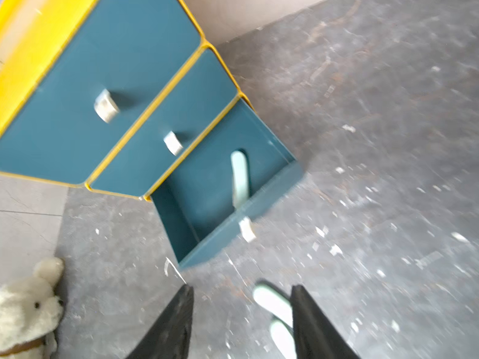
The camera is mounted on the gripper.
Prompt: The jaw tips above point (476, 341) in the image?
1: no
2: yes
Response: 2

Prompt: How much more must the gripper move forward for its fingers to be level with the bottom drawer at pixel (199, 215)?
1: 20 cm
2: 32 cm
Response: 1

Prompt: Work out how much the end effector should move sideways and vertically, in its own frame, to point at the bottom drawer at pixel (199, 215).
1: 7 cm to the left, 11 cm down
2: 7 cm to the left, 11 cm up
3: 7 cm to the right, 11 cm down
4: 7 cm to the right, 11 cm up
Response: 1

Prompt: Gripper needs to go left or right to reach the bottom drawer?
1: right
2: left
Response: 2

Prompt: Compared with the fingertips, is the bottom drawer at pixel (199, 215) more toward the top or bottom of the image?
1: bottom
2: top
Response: 2

